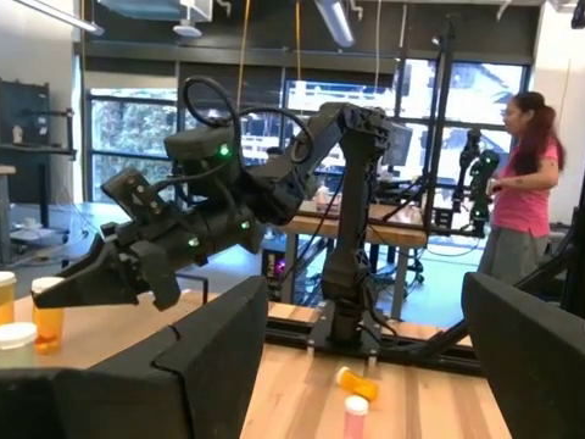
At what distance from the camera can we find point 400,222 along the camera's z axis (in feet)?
6.914

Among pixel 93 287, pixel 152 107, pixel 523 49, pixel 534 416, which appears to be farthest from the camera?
pixel 152 107

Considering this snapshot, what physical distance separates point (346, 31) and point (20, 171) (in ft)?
10.983

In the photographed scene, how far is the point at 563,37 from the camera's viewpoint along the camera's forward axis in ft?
11.330

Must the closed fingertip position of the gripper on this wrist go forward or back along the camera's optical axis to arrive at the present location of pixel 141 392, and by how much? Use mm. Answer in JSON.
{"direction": "back", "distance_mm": 57}

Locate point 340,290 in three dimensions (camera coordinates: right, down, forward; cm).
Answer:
(8.4, 12.2, 67.0)

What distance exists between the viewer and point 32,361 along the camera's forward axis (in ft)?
0.934

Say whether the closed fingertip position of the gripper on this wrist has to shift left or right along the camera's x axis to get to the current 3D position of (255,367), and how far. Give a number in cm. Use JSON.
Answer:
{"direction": "left", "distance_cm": 2.9}

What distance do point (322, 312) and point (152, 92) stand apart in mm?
4527

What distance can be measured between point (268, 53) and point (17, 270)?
3079 mm

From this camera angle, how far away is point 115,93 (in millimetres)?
4777

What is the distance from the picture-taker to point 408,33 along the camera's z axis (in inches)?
152.49

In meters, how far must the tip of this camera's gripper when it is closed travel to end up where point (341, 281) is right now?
0.561

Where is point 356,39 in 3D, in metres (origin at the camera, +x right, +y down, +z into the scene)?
(0.668, -1.856, 4.038)

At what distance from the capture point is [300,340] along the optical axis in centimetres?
71.0

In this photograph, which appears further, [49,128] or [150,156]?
[150,156]

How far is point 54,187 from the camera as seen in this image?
4286 millimetres

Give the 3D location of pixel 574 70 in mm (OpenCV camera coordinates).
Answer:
(2628, -1394, 3433)

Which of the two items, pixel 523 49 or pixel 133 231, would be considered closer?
pixel 133 231

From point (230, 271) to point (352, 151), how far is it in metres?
3.014

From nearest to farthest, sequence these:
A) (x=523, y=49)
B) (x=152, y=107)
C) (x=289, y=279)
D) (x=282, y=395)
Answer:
(x=282, y=395)
(x=289, y=279)
(x=523, y=49)
(x=152, y=107)

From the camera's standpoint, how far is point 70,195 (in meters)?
4.496

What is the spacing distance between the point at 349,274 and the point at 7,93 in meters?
4.311

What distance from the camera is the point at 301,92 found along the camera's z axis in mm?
4225

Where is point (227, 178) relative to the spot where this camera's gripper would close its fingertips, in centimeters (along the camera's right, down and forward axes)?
(-8.5, -6.1, 30.2)

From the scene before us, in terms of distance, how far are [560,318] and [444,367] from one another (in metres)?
0.658

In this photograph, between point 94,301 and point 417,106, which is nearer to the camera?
point 94,301
